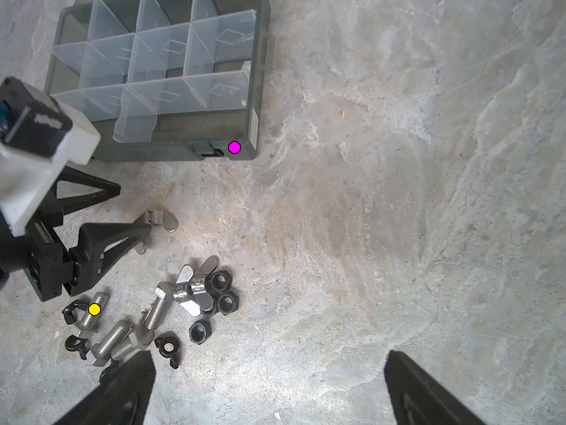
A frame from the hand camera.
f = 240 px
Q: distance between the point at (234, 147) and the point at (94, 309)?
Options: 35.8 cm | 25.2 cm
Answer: 25.2 cm
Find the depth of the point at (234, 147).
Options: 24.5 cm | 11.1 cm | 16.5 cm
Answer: 24.5 cm
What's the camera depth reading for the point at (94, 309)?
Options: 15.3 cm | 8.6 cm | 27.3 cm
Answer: 27.3 cm
